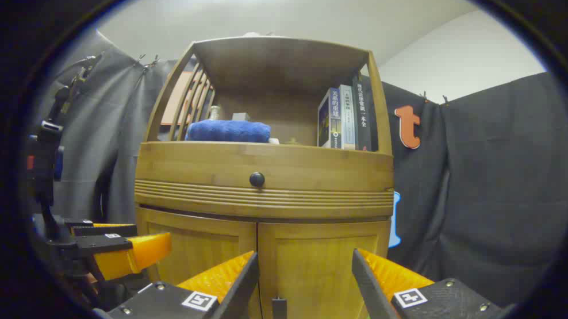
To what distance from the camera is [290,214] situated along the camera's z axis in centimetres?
27.7

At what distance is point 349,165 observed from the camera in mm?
308

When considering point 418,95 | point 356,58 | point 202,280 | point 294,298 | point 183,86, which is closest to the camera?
point 202,280

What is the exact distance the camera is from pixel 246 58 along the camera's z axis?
49.6cm

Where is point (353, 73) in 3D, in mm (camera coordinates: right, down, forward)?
(223, -338, 529)

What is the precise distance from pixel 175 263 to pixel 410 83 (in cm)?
214.7

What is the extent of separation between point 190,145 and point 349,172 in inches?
11.05

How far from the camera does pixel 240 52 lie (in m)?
0.46

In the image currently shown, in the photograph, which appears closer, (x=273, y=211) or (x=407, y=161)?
(x=273, y=211)

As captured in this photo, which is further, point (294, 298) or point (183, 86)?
point (183, 86)

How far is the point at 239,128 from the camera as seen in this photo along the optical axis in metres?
0.32

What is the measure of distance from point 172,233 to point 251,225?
0.15 m

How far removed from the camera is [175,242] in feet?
0.85

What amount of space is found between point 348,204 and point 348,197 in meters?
0.01

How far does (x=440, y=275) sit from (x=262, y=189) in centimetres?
117.2

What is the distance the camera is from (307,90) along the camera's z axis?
0.67 m

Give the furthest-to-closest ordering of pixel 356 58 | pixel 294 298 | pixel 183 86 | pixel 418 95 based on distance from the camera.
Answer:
pixel 418 95 → pixel 183 86 → pixel 356 58 → pixel 294 298

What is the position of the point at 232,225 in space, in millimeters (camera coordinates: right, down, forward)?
(-86, 118, 271)

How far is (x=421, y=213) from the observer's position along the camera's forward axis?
680 mm

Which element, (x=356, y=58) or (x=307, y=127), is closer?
(x=356, y=58)

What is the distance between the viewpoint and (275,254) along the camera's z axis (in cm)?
27.3

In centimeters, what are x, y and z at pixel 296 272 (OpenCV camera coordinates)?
(1.7, 22.8, 27.1)

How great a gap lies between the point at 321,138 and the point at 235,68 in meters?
0.40
